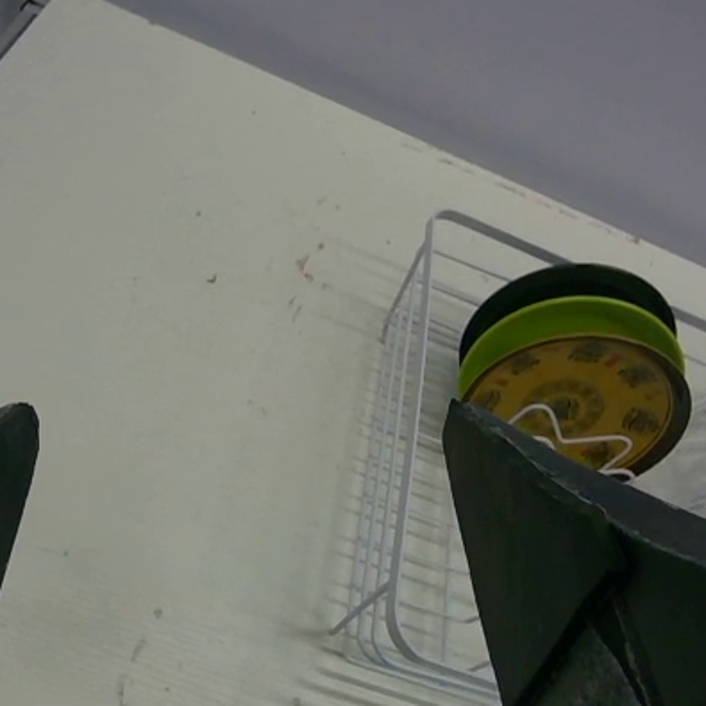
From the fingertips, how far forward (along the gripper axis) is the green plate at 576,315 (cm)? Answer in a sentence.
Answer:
To be level with the green plate at 576,315, the gripper must still advance 22.7 cm.
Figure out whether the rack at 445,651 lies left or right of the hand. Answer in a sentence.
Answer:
In this image, the rack sits on the gripper's right.
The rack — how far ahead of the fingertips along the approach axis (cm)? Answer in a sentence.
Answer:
The fingertips would draw level with the rack after a forward move of 6.2 cm.
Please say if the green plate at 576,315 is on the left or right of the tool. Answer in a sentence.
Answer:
With respect to the fingers, the green plate at 576,315 is located on the right.
